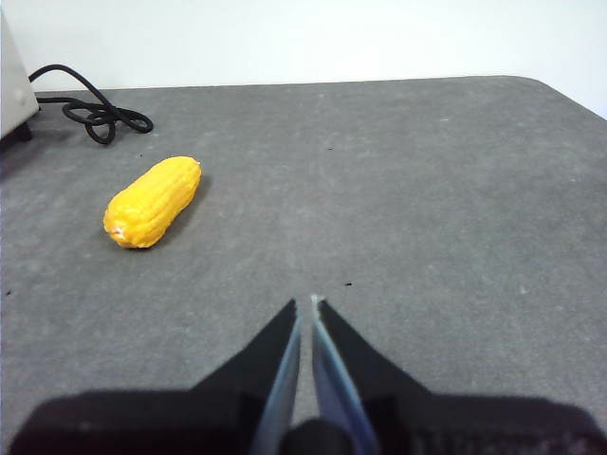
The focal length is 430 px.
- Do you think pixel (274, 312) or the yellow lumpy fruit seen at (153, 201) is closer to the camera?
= pixel (274, 312)
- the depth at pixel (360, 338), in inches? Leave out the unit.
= 4.0
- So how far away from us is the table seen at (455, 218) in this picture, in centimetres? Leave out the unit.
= 37.6
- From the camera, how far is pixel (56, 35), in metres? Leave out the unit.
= 0.673
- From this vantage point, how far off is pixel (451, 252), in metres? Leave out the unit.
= 0.338
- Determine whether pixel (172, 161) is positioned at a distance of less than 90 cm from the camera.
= Yes
